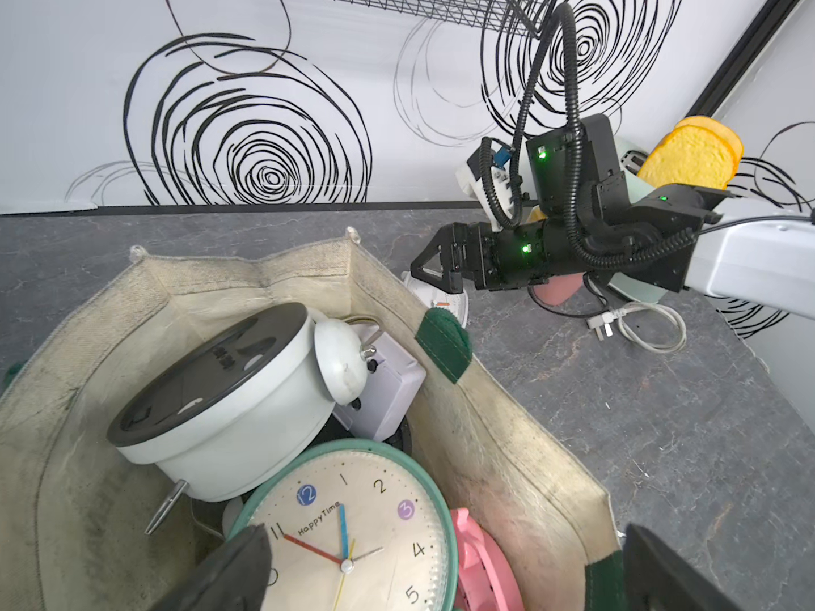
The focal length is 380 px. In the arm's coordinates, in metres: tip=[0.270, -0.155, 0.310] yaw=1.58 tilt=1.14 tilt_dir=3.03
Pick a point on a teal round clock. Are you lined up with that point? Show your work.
Teal round clock: at (352, 555)
Going straight down, the gripper lands at: (379, 590)
Offset right in the image ≈ -0.017 m
Offset up in the image ≈ 0.014 m
Image right, in the arm's axes = (cos(yaw), sin(yaw)) = (cos(1.58), sin(1.58)) = (-0.009, 1.000)
Image up, in the arm's axes = (-sin(yaw), cos(yaw)) = (-1.000, -0.009)
Move = offset right · image right + offset up · image up = -0.017 · (-0.009, 1.000) + 0.014 · (-1.000, -0.009) = (-0.014, -0.017) m
Goal = tip + move = (0.270, -0.155) + (-0.014, -0.017) = (0.256, -0.172) m
Length of the move = √((-0.014)² + (-0.017)²) = 0.022 m
Lined up (within 0.02 m)? 0.022 ≥ 0.02, so no
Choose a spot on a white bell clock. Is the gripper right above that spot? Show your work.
White bell clock: at (339, 355)
Going straight down, the gripper lands at: (379, 590)
Offset right in the image ≈ -0.040 m
Offset up in the image ≈ 0.097 m
Image right, in the arm's axes = (cos(yaw), sin(yaw)) = (cos(1.58), sin(1.58)) = (-0.009, 1.000)
Image up, in the arm's axes = (-sin(yaw), cos(yaw)) = (-1.000, -0.009)
Move = offset right · image right + offset up · image up = -0.040 · (-0.009, 1.000) + 0.097 · (-1.000, -0.009) = (-0.097, -0.041) m
Goal = tip + move = (0.270, -0.155) + (-0.097, -0.041) = (0.173, -0.196) m
Length of the move = √((-0.097)² + (-0.041)²) = 0.105 m
Lined up (within 0.02 m)? 0.105 ≥ 0.02, so no
